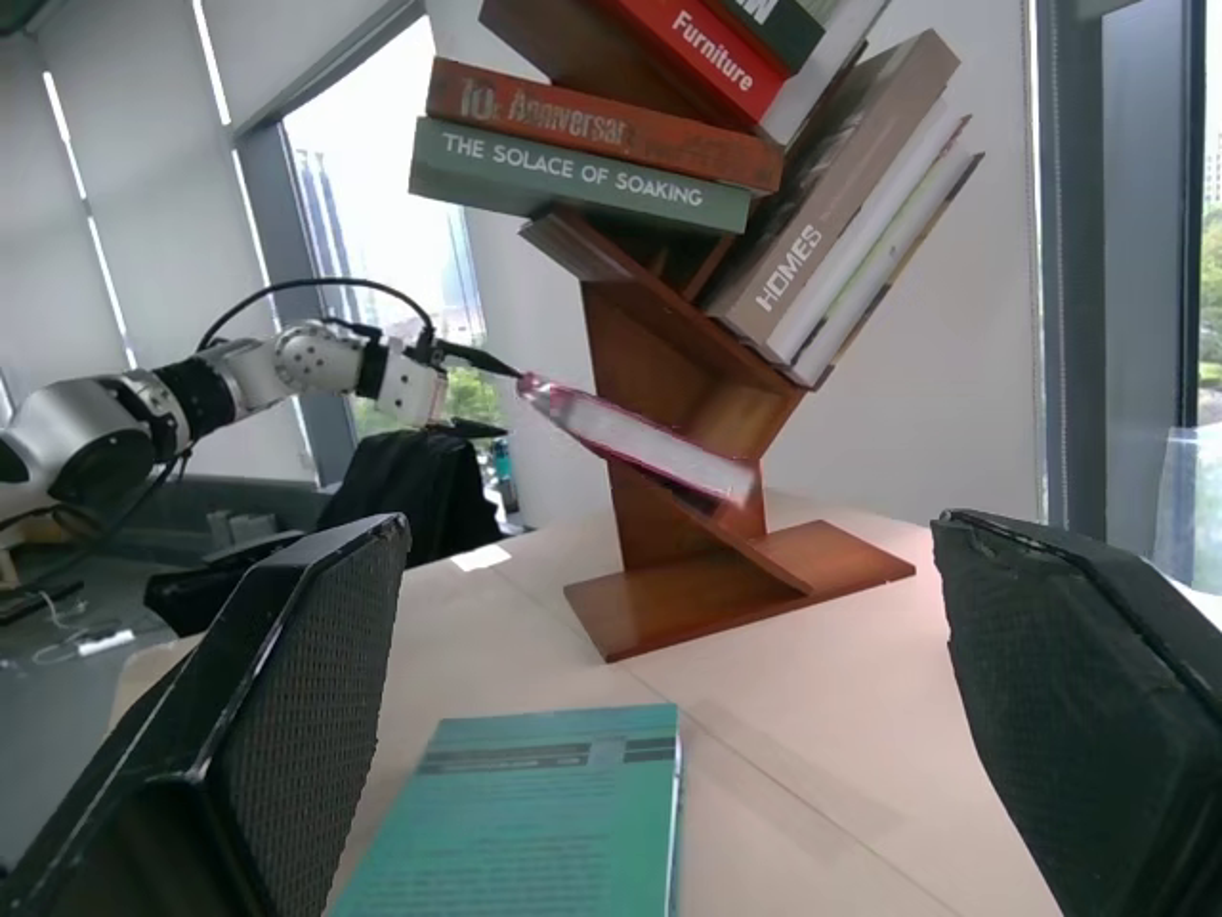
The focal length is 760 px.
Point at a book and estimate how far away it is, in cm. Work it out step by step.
Location: (472, 167)
Endpoints: (412, 154), (743, 225)
Apparent span = √((743 − 412)² + (225 − 154)²) = 339 px
Real span ≈ 21.1 cm
Distance = focal length × real span / apparent span = 760 × 21.1 / 339 = 47.3 cm
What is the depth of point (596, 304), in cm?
65.3
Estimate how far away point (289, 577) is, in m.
0.074
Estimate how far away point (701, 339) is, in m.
0.572
